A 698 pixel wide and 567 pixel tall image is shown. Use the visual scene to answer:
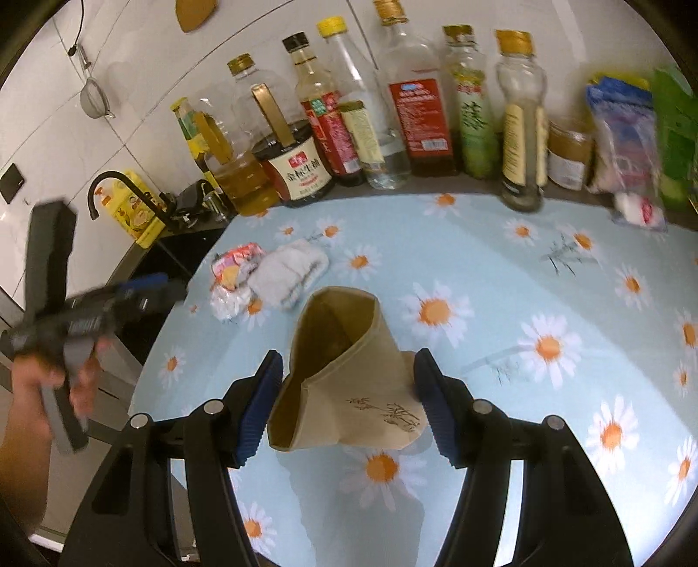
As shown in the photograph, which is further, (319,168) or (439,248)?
(319,168)

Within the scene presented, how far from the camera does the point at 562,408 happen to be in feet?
0.43

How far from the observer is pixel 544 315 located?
0.18 metres

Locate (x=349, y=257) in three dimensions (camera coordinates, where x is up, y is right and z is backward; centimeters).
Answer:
(3.5, 0.4, -29.7)

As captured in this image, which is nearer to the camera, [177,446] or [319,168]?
[177,446]

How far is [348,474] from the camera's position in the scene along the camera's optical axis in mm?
166

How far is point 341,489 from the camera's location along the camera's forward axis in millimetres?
159

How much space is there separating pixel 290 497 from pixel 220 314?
0.665 ft

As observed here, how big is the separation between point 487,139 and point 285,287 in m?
0.29

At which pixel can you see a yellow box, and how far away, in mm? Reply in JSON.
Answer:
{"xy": [135, 209], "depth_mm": 583}

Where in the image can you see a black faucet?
[91, 196]

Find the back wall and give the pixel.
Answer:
(465, 13)

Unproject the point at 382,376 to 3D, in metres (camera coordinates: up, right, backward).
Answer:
(-0.036, 0.015, -0.106)

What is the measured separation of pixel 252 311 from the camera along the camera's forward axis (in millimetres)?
305

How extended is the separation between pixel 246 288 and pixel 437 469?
256mm

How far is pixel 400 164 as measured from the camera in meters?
0.32

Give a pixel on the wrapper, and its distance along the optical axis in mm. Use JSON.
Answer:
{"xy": [231, 278], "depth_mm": 256}

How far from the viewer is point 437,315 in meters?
0.22

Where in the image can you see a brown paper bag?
[345,349]

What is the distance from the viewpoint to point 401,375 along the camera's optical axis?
111mm

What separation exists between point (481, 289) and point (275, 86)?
35.7 cm

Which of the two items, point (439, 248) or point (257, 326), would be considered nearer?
point (439, 248)
